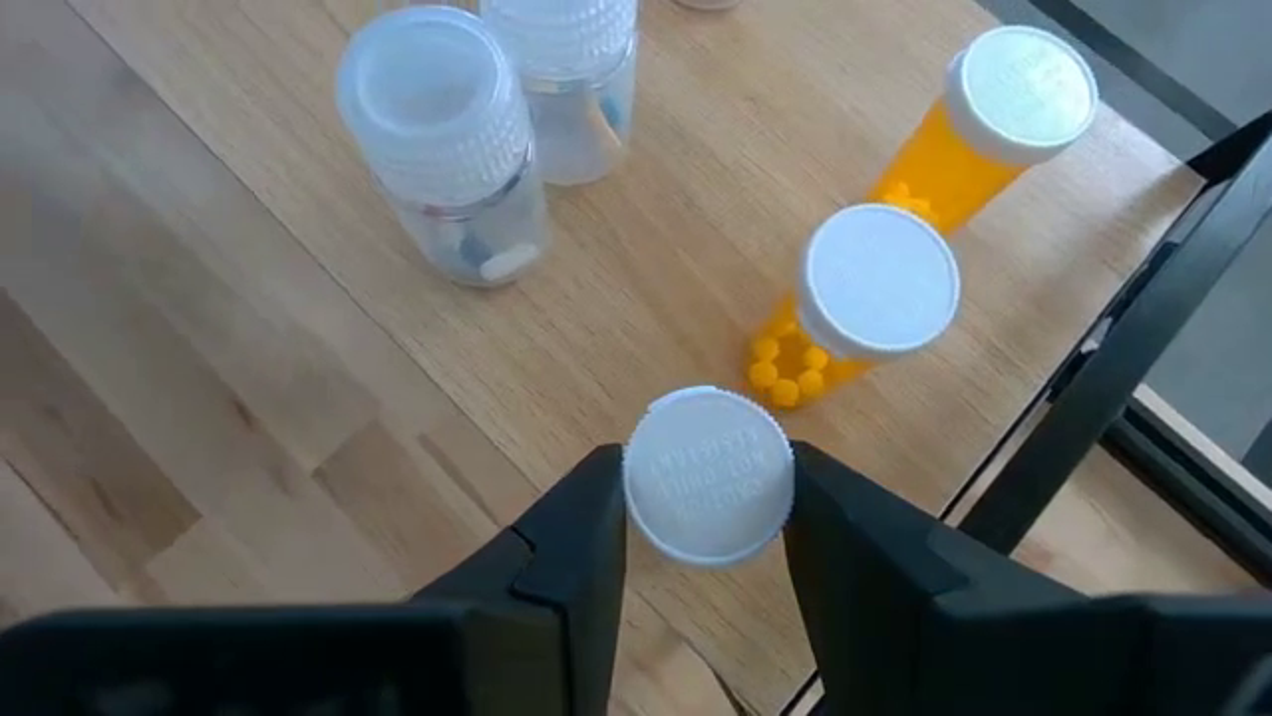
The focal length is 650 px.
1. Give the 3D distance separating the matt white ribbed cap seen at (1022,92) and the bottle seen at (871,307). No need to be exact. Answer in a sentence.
They're about 50mm apart.
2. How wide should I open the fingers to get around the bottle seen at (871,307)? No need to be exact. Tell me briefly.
Probably around 24mm.
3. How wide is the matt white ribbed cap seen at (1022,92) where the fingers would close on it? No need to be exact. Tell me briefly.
Probably around 25mm.
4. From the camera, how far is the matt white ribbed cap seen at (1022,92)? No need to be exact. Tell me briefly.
Close to 115mm.
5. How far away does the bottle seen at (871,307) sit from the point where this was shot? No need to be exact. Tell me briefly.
Depth: 110mm.
